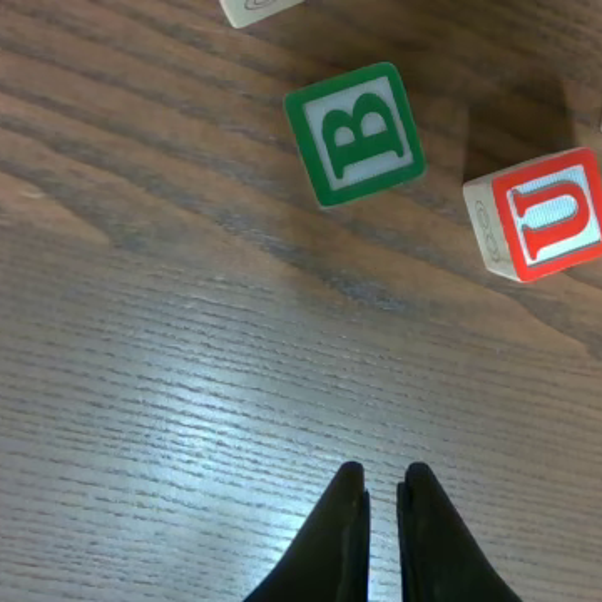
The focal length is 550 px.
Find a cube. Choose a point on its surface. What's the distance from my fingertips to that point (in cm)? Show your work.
Where the fingertips would meet: pixel (375, 494), depth ~ 9.5 cm
Cube: pixel (537, 201), depth ~ 14.5 cm
Ahead = object depth - fingertip depth = 14.5 - 9.5 = 5.0 cm
Right of the fingertips ~ 4.3 cm
Down from the fingertips ~ -6.0 cm
Total distance = sqrt(ahead**2 + right**2 + down**2) = sqrt(5.0**2 + 4.3**2 + (-6.0)**2) = 8.9 cm
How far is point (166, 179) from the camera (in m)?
0.163
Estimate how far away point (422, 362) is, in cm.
18.2
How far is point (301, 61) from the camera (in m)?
0.162
